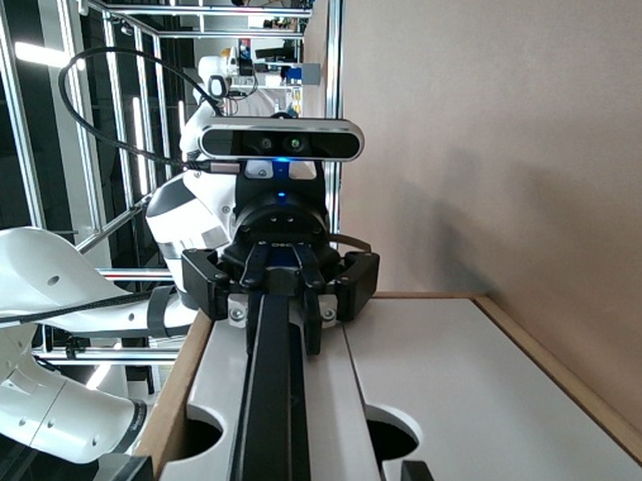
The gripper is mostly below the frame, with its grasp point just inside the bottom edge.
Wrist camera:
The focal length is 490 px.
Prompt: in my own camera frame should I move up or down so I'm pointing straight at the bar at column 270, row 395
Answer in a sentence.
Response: Go up.

